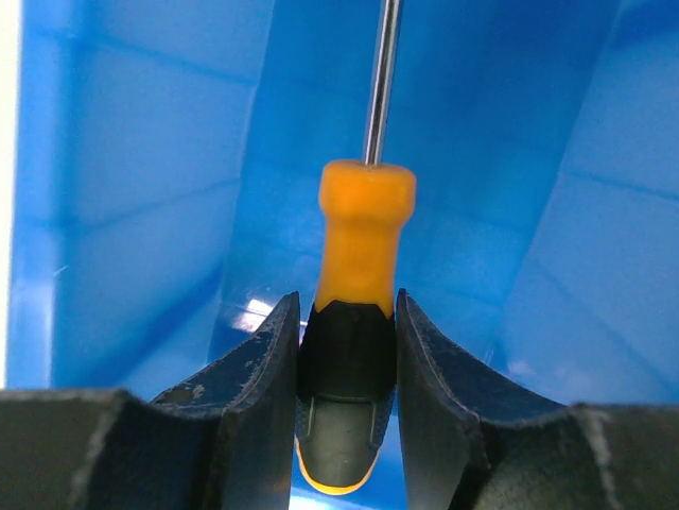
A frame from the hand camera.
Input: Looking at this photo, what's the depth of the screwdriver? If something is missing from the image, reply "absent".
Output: 120 mm
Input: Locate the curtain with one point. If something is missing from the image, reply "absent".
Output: absent
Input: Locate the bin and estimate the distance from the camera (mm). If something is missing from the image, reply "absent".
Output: (632,159), 134 mm
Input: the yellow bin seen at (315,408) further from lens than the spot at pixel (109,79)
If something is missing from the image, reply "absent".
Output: absent
